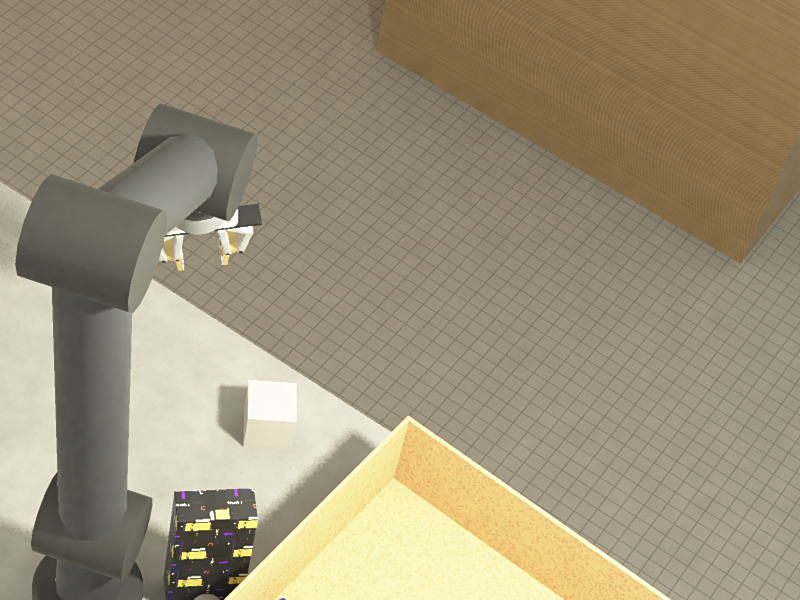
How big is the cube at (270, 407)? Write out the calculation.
Real size ≈ 7.8 cm
Endpoints: (267, 447), (272, 382)
Apparent size = √((272 - 267)² + (447 - 382)²) = 65 px
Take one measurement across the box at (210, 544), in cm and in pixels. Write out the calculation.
Real size ≈ 9.0 cm
Endpoints: (168, 544), (252, 544)
Apparent size = 252 - 168 = 84 px
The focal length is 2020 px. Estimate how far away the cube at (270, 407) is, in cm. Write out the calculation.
Depth = focal length · real size / apparent size = 2020 · 7.8 / 65 = 242.4 cm
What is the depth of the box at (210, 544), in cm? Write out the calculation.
Depth = focal length · real size / apparent size = 2020 · 9.0 / 84 = 216.4 cm
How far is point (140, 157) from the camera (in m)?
1.976
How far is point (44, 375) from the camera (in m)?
2.436
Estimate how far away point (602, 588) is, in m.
2.284
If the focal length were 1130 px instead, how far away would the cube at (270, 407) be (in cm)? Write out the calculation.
Depth = focal length · real size / apparent size = 1130 · 7.8 / 65 = 135.6 cm
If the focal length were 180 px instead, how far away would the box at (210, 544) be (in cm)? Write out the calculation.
Depth = focal length · real size / apparent size = 180 · 9.0 / 84 = 19.3 cm
